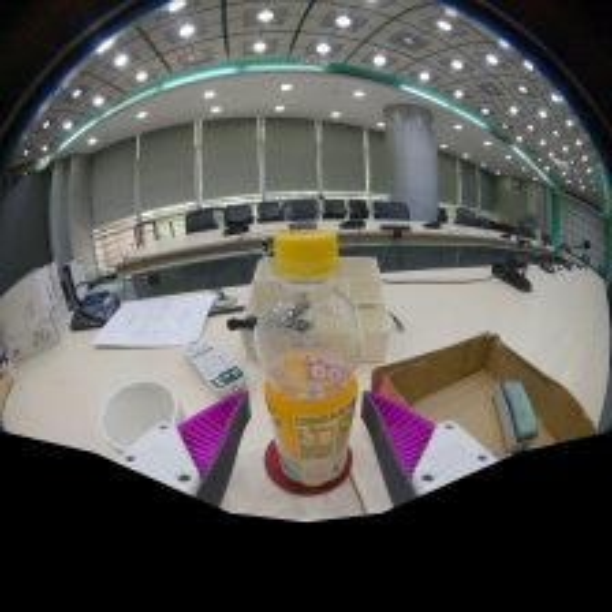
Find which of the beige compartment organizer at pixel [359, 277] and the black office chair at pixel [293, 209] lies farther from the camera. the black office chair
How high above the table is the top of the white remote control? 0.025 m
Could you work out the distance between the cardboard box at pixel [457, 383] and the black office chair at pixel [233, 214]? 4.753 m
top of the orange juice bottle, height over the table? 0.213 m
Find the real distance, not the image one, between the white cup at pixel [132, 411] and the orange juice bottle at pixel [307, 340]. 0.222 m
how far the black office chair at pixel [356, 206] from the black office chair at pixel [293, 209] 1.799 m
